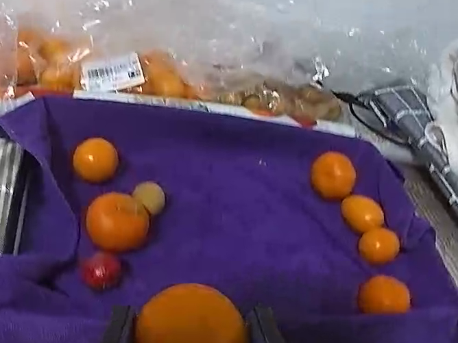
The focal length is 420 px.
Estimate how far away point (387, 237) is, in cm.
31.6
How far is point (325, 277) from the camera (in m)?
0.306
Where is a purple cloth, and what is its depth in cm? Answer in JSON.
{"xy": [245, 224], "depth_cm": 32.5}
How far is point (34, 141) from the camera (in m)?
0.282
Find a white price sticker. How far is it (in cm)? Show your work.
Location: (119, 73)
Endpoints: (81, 79), (142, 68)
Size in pixels = √((142 - 81)² + (79 - 68)²) = 62 px
Actual size ≈ 6.0 cm
Distance from the camera = focal length · actual size / size in pixels = 420 · 6.0 / 62 = 40.6 cm
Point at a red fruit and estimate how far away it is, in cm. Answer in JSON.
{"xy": [100, 271], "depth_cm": 24.6}
